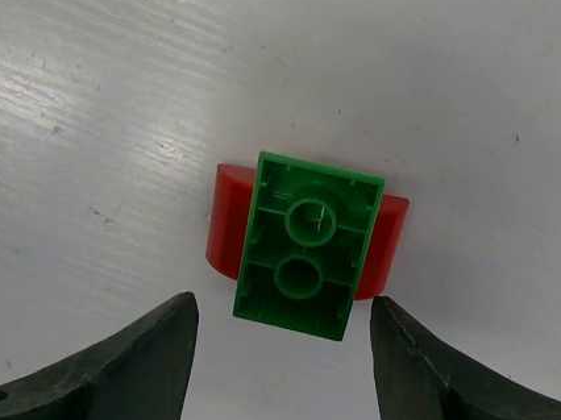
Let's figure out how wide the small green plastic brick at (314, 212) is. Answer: 1.2 inches.
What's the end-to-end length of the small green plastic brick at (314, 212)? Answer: 1.8 inches.
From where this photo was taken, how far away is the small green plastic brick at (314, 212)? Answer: 5.3 inches.
